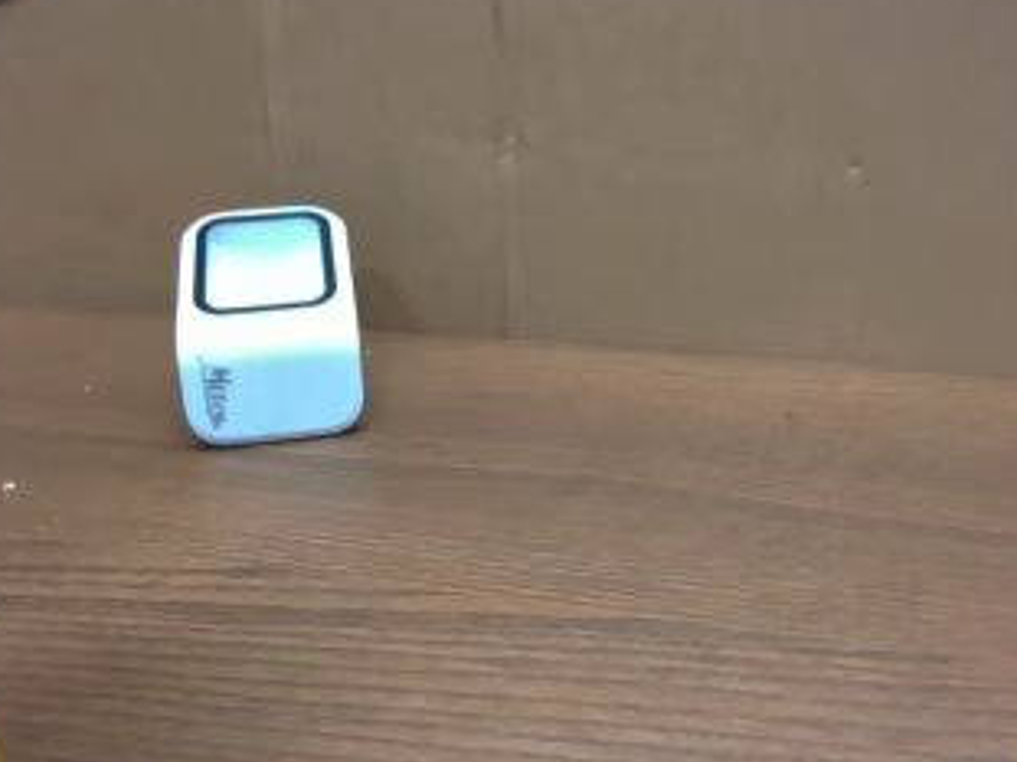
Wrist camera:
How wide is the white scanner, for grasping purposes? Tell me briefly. It measures about 86 mm.
